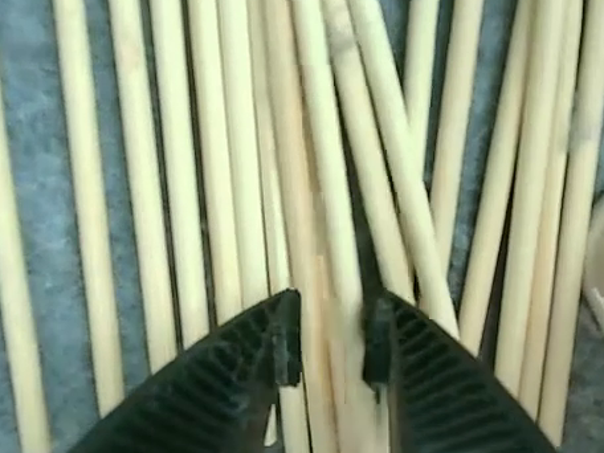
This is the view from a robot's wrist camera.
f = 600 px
Prompt: Where along the depth axis is the spot at pixel column 180, row 129, counting from the camera?
Response: It's roughly 120 millimeters from the lens.

Prompt: depth of the spot at pixel column 362, row 21
Response: About 112 millimeters from the camera.

Prompt: What depth would a depth sensor at the camera report for the spot at pixel column 337, row 345?
Response: Looks like 133 millimeters.

Prompt: closer to camera: the spot at pixel column 191, row 382 or the spot at pixel column 468, row 286?
Response: Going with the spot at pixel column 191, row 382.

Prompt: how far away is the spot at pixel column 515, row 72 from the camera in this shot
Response: Its depth is about 119 millimeters.

Prompt: How much distance separates the camera from the spot at pixel column 167, row 36?
Response: About 116 millimeters from the camera.

Prompt: Between the spot at pixel column 337, row 345 and the spot at pixel column 362, row 21, how far is it?
Response: That's roughly 69 millimeters.

